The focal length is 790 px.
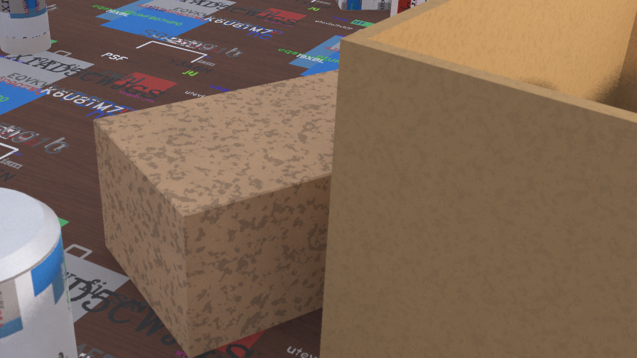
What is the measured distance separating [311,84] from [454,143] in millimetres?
215

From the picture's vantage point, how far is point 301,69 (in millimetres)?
707

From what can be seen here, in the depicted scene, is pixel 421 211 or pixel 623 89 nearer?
pixel 421 211

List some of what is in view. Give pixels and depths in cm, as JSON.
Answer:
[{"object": "box", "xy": [222, 206], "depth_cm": 34.6}]

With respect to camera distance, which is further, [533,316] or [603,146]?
[533,316]

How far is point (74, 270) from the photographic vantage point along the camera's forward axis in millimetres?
432

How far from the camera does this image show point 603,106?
23.4 centimetres

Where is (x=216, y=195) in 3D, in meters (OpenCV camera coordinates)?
(-0.045, 0.007, 0.351)

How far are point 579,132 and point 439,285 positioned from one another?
0.08 meters

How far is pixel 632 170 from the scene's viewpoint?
23.1 centimetres

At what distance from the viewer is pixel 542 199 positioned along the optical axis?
0.25 meters

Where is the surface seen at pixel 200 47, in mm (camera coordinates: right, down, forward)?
(-111, -123, 742)

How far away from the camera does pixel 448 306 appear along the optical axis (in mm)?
291

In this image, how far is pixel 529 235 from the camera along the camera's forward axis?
260 mm

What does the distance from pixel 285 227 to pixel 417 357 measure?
0.10 metres

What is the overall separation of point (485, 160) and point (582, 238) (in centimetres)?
3.9

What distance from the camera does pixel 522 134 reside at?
247 mm

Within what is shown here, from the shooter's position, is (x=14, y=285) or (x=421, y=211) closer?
(x=14, y=285)
